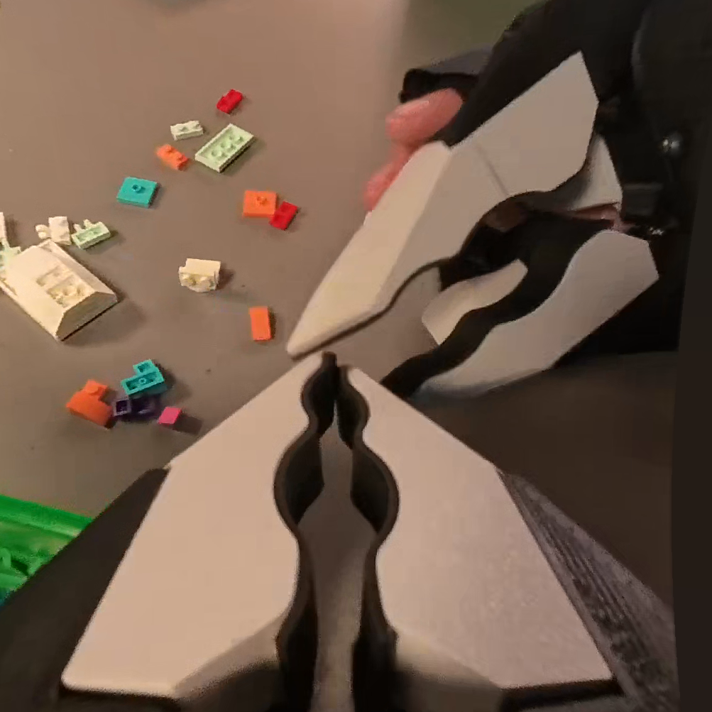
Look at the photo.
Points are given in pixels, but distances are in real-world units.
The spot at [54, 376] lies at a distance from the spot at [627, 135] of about 22.7 cm.
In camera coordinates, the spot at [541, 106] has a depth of 15.2 cm.
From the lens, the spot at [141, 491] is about 8.9 cm away.
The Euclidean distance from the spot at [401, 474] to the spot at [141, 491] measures 4.3 cm.
